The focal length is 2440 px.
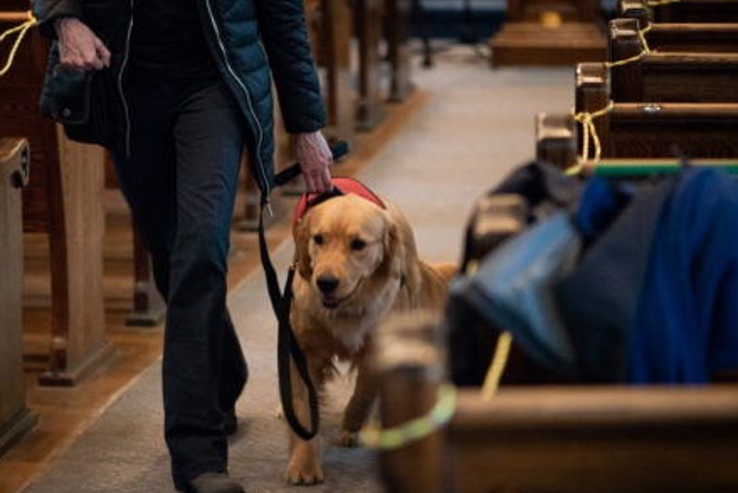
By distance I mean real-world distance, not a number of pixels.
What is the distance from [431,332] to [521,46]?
43.8ft

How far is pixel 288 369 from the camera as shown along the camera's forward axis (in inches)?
211

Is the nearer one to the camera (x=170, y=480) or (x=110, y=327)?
(x=170, y=480)

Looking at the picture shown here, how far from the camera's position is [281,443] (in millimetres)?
5937

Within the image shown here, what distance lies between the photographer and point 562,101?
535 inches

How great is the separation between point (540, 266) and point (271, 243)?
662cm

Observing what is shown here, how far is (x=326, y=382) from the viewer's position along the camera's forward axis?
629cm

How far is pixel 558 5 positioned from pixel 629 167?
1162 centimetres

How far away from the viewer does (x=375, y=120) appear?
1295 cm

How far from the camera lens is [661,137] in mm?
4732

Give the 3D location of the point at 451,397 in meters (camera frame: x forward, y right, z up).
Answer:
(2.18, 0.07, -0.13)

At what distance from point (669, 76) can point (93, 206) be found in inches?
80.1

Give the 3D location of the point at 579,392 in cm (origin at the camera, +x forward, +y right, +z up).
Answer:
(218, 19, -13)

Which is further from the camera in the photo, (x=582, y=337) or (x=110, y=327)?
(x=110, y=327)

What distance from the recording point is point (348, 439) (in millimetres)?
5872

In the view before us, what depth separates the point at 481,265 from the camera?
2.57m

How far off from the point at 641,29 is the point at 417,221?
3.63m

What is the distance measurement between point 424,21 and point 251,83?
11726 mm

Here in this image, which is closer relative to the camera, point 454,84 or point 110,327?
point 110,327

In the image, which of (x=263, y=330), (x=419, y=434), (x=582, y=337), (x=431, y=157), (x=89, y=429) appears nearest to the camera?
(x=419, y=434)

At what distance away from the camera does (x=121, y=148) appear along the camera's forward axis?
5221 mm

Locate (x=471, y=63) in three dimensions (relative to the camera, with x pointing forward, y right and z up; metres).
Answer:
(16.19, 0.68, 1.21)

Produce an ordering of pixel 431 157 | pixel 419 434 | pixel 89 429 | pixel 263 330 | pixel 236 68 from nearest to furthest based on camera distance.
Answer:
pixel 419 434
pixel 236 68
pixel 89 429
pixel 263 330
pixel 431 157
